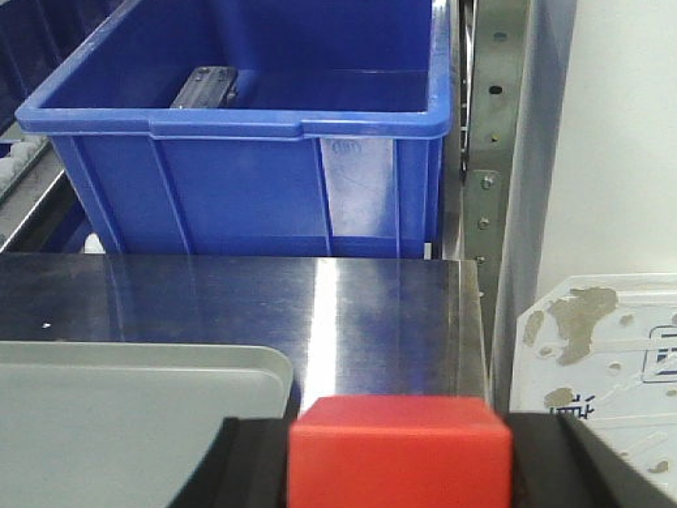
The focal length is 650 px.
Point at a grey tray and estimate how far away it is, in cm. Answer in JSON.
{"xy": [97, 435], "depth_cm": 42.2}
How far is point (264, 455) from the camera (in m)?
0.099
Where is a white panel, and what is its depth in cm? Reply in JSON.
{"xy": [646, 371], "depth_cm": 94.0}
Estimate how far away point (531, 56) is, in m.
0.805
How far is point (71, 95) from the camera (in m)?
0.572
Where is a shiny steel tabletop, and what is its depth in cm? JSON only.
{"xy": [371, 306], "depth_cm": 53.4}
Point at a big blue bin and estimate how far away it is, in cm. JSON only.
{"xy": [240, 149], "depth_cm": 53.2}
